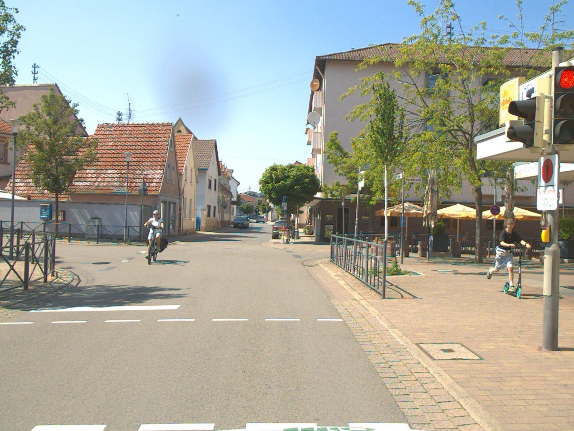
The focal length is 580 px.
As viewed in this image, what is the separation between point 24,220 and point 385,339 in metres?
32.8

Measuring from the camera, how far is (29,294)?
1131 centimetres

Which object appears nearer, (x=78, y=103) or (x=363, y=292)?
(x=363, y=292)

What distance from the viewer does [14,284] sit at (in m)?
13.0

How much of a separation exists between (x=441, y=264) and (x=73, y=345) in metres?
13.9

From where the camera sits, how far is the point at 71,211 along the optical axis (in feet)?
113

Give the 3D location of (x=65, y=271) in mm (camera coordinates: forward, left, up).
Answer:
(16666, 6304, -1530)

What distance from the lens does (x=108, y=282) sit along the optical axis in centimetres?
1414

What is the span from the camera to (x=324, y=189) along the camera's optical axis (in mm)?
35198

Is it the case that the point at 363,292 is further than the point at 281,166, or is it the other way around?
the point at 281,166

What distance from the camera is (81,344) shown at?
22.1 feet

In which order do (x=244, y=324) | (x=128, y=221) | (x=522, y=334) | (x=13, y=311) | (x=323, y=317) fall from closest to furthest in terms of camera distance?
(x=522, y=334), (x=244, y=324), (x=323, y=317), (x=13, y=311), (x=128, y=221)

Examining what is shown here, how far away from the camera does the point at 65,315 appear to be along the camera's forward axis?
8819 mm

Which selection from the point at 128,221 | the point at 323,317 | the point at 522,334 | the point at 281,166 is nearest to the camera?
the point at 522,334

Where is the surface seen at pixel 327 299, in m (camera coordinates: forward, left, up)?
(10.50, -0.73, -1.45)

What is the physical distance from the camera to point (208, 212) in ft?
191

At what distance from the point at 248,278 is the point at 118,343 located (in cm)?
816

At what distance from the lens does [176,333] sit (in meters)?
7.35

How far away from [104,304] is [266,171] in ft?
94.7

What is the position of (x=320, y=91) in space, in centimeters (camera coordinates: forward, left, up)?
(4139, -239, 844)

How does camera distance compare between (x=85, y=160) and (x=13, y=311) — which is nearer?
(x=13, y=311)

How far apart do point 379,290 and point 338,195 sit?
24723mm

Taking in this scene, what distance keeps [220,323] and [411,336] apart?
2655 mm
